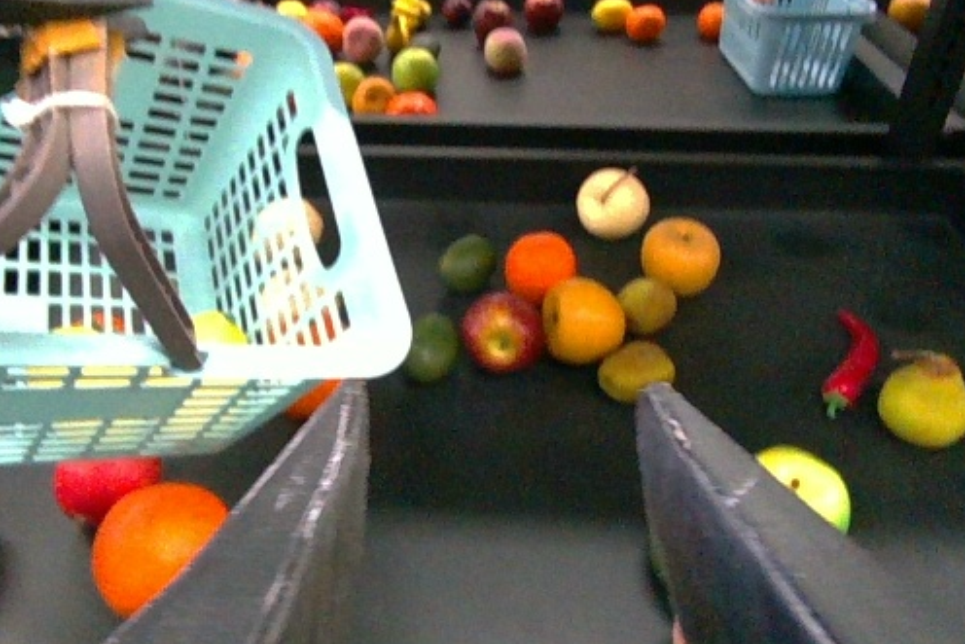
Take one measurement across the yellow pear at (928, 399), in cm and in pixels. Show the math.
Physical size ≈ 8.3 cm
Edges: (914, 444), (944, 353)
Size in pixels = √((944 − 914)² + (444 − 353)²) = 96 px
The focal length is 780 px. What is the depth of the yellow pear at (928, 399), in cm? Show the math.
Depth = focal length × physical size ÷ size in pixels = 780 × 8.3 ÷ 96 = 67.4 cm
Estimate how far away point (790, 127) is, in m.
1.08
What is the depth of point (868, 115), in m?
1.26
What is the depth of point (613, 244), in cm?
95.6
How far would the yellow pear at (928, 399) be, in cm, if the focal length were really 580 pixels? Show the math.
Depth = focal length × physical size ÷ size in pixels = 580 × 8.3 ÷ 96 = 50.1 cm
